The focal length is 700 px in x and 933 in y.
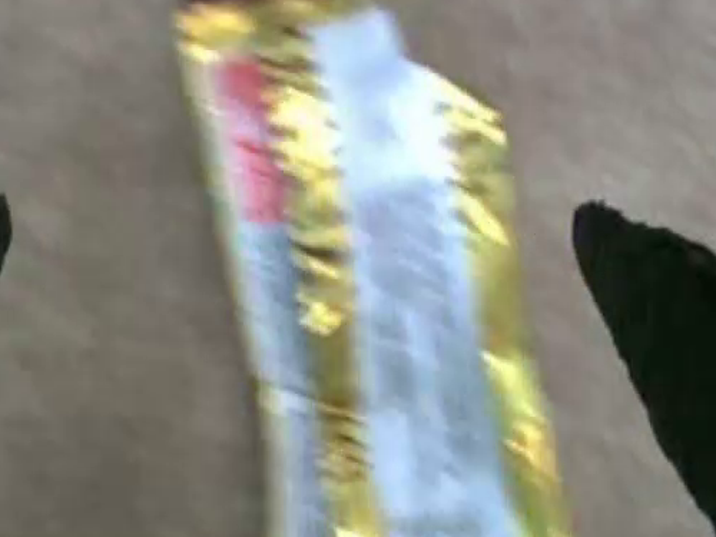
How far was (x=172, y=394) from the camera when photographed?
0.186 metres

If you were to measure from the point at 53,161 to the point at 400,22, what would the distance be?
0.140m

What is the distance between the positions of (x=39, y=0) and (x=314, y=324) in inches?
4.92

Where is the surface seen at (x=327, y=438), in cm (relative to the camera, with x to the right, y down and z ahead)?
(-0.9, 3.3, 18.6)

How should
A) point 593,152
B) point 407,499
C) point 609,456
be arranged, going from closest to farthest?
1. point 407,499
2. point 609,456
3. point 593,152

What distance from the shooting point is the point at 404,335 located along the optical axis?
19.4cm

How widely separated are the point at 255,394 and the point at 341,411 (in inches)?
0.99

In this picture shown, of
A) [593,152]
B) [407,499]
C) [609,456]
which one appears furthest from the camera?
[593,152]

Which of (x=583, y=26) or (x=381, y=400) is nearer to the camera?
(x=381, y=400)

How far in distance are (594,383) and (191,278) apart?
13.2cm

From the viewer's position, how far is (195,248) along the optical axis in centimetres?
20.5

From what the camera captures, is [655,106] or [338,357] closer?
[338,357]

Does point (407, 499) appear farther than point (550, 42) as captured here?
No

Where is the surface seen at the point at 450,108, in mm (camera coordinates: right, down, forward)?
(26, -35, 210)

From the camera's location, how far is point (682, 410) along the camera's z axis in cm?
10.9

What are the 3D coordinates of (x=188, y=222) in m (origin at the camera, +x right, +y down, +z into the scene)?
(-0.052, -0.010, 0.208)

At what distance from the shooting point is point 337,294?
7.57 inches

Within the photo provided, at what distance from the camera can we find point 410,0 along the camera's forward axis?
28.2 centimetres

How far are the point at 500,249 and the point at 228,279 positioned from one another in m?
0.078

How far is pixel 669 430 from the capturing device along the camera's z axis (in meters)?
0.112

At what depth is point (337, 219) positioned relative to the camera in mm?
196

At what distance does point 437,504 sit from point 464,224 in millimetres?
59

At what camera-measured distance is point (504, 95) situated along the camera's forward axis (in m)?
0.281
